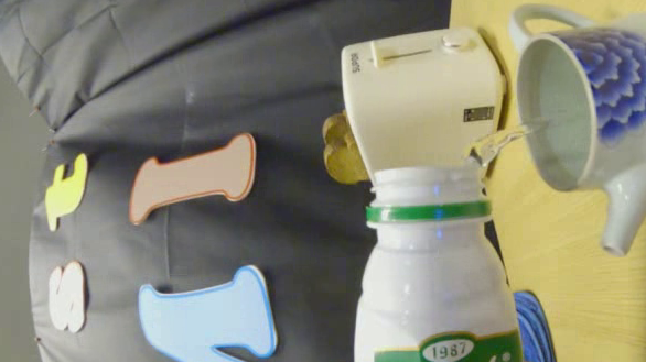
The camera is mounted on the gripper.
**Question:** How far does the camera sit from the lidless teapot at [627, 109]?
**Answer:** The depth is 8.0 cm.

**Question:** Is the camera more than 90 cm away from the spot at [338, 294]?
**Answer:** nope

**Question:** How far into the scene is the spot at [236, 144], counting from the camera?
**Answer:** About 66.8 cm from the camera.

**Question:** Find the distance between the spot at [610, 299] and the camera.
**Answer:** About 19.3 cm from the camera.

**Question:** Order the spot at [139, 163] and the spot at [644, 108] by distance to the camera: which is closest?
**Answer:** The spot at [644, 108] is in front.

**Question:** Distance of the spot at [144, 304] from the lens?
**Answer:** 59.9 cm from the camera.

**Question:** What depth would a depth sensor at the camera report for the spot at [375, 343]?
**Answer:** Looks like 8.9 cm.

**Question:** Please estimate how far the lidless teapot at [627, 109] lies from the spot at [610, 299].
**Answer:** It's about 21.8 cm.

